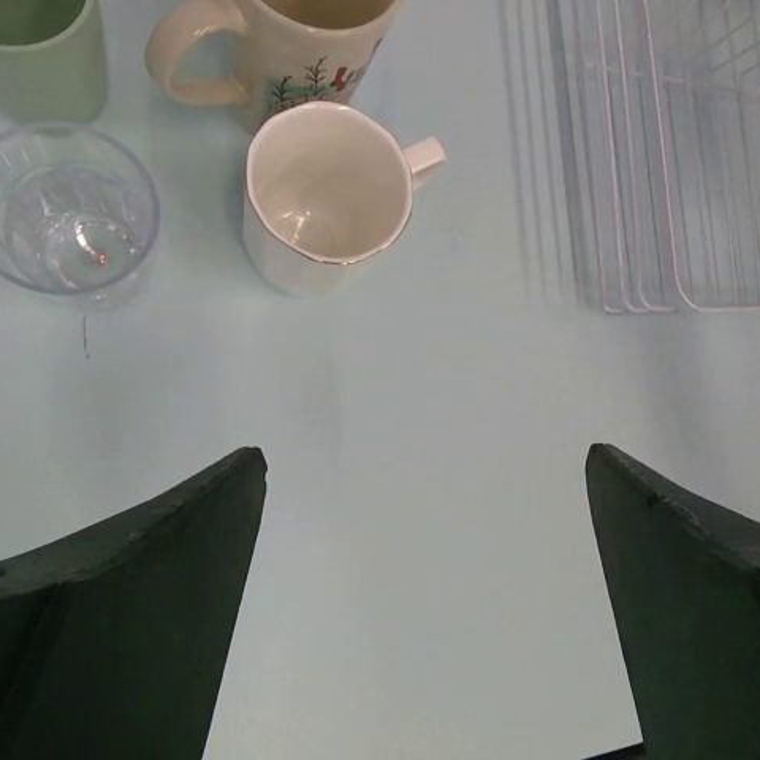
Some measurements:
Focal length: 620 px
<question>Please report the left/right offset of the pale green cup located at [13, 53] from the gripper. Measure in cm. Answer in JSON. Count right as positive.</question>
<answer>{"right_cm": -18.4}</answer>
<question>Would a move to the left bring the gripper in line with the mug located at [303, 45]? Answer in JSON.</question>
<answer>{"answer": true}</answer>
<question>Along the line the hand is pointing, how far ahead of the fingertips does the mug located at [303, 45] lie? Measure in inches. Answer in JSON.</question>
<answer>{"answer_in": 9.1}</answer>
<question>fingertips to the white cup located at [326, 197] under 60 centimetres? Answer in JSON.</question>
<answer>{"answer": true}</answer>
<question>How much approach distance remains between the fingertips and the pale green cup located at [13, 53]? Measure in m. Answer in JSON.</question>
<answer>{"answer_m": 0.207}</answer>
